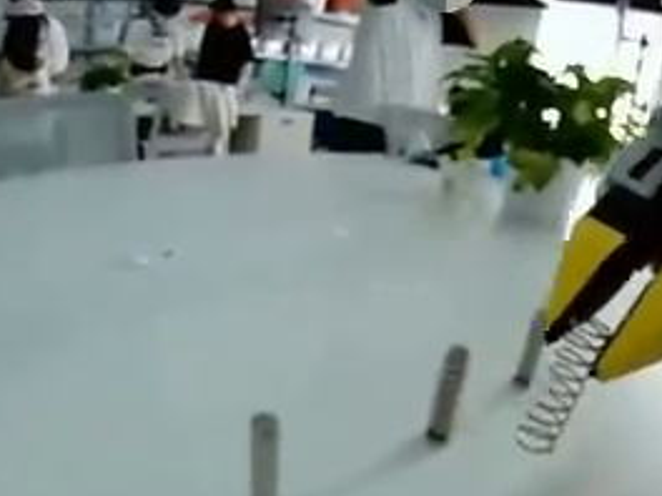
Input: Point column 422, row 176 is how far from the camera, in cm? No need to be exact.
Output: Approximately 124 cm
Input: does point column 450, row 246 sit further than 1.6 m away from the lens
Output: No
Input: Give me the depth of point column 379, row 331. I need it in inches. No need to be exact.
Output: Approximately 16 in
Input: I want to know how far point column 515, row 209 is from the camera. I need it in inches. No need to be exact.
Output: Approximately 34 in
